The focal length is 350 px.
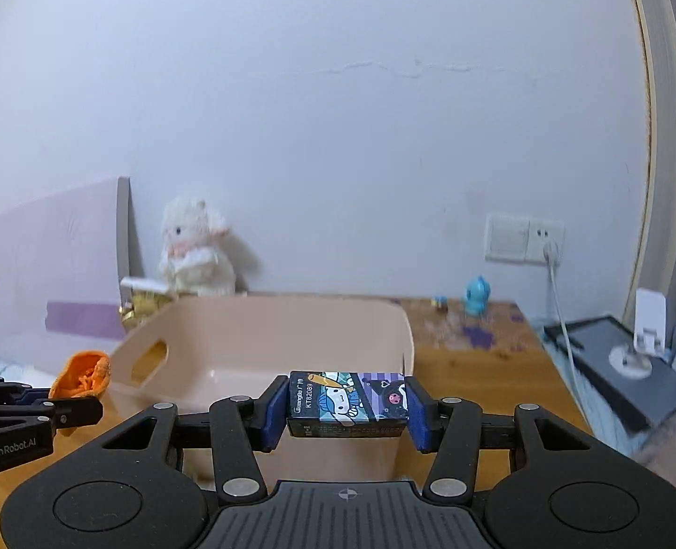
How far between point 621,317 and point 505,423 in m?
0.847

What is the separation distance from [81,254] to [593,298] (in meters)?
1.221

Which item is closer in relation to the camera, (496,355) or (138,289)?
(496,355)

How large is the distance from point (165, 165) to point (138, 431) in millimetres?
753

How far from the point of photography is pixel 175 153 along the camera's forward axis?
67.5 cm

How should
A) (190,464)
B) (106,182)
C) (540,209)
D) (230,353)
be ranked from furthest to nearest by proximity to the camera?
(106,182) > (540,209) > (230,353) > (190,464)

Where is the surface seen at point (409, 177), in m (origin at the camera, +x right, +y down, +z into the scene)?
(0.132, -0.183, 0.631)

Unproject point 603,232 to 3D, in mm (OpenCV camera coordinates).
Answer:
(564, -104, 592)

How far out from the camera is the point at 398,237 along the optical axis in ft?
2.211

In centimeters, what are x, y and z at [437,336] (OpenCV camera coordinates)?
(16.3, 10.0, 55.4)

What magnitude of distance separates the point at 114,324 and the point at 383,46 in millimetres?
836

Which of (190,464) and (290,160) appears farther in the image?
(290,160)

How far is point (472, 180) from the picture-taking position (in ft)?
2.014

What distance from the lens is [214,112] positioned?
635 millimetres

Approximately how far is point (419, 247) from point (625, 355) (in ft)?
1.533

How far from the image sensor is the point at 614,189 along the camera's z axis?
21.94 inches

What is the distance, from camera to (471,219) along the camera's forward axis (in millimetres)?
639

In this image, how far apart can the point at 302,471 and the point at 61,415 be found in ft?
0.563

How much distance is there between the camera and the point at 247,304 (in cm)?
43.2

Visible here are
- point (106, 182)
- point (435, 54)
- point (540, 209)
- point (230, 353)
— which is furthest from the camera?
point (106, 182)

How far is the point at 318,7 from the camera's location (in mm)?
538

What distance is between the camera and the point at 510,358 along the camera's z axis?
0.477 m
